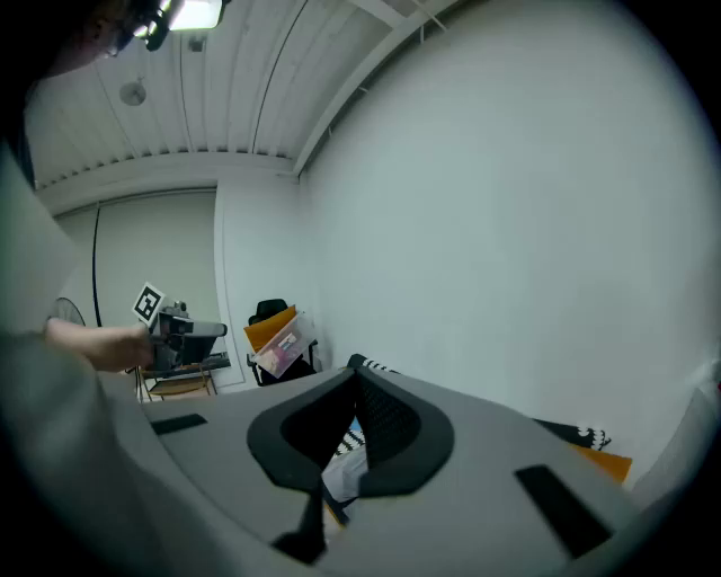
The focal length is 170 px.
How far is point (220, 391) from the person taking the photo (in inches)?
54.41

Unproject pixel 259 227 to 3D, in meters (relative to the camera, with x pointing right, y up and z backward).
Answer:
(-1.140, 0.682, -1.690)

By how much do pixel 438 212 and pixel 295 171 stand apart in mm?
2002

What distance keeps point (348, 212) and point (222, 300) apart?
1.53m

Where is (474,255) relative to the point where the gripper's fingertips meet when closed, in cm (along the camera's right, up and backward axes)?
(47.4, 18.6, -51.0)

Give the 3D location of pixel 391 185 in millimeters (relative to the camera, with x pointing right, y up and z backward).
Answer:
(184, 616, -926)

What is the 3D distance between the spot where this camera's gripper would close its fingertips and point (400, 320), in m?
0.92

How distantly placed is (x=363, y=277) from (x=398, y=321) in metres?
0.42

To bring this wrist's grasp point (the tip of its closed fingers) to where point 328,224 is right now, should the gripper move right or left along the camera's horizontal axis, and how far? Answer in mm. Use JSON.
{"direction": "left", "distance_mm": 315}

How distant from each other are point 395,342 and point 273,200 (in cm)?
202.6

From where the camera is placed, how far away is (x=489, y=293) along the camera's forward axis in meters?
0.58

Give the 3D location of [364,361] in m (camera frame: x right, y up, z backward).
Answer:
(0.027, -0.573, -1.257)

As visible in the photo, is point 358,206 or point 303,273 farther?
point 303,273

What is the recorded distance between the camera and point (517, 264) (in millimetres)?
485

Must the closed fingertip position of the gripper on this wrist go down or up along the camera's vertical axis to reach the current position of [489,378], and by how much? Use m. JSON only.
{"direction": "down", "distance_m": 0.336}

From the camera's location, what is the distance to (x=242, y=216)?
1579mm

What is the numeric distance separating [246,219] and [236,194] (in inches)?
13.00

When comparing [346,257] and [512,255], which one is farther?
[346,257]

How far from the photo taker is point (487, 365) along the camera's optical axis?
58.8 cm

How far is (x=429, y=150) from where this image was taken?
689mm

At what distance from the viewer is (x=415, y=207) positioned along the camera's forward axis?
0.82m

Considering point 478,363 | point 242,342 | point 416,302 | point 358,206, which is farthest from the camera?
point 242,342

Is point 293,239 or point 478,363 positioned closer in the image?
point 478,363

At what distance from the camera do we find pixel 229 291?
150.8 centimetres

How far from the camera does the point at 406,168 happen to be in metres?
0.82

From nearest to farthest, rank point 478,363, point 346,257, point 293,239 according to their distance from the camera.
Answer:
point 478,363 → point 346,257 → point 293,239

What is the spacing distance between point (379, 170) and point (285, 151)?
5.068 ft
